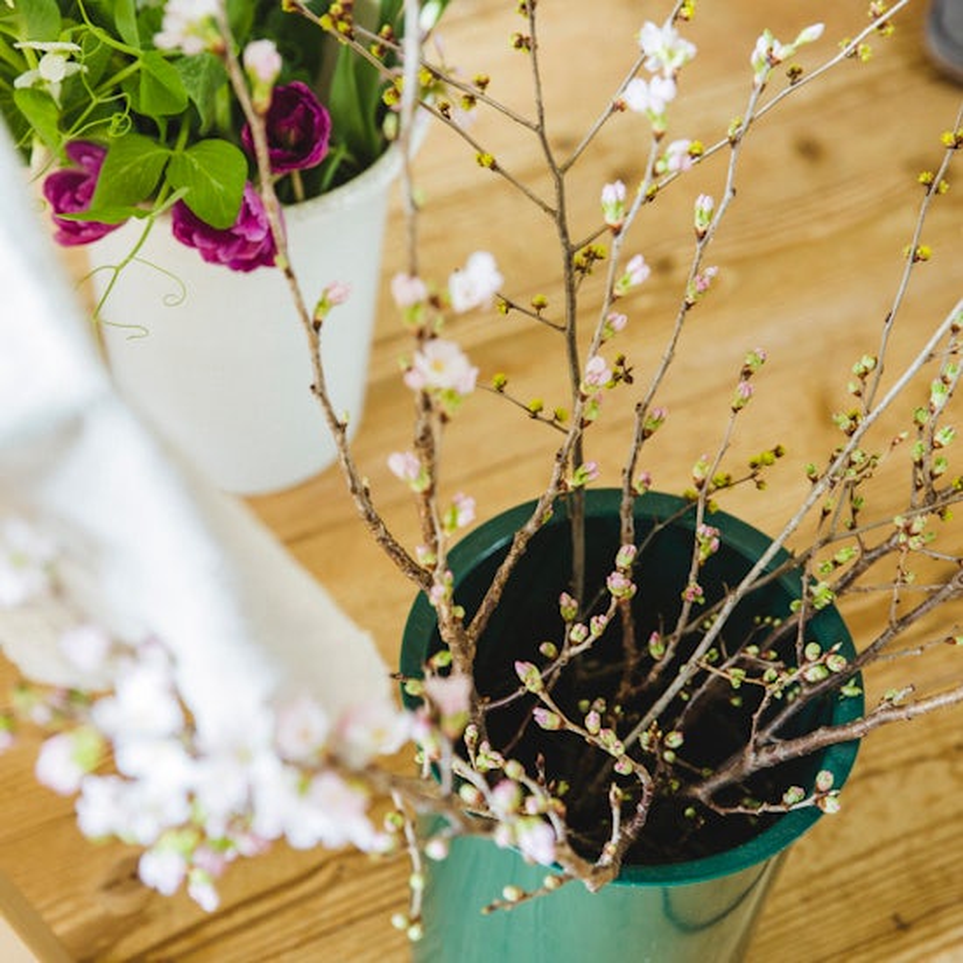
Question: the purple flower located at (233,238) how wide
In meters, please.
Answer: For the purple flower located at (233,238), the width is 0.060m.

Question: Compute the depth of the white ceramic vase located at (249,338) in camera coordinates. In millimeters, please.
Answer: In camera coordinates, the white ceramic vase located at (249,338) has a depth of 1252mm.

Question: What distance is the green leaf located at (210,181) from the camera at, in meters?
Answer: In camera coordinates, the green leaf located at (210,181) has a depth of 1.088m.

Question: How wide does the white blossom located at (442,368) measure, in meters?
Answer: For the white blossom located at (442,368), the width is 0.024m.

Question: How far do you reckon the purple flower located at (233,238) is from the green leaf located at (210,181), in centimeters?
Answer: Measured in 3D, the distance from the purple flower located at (233,238) to the green leaf located at (210,181) is 5.0cm.

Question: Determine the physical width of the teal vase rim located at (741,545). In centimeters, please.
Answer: The width across the teal vase rim located at (741,545) works out to 21.5cm.

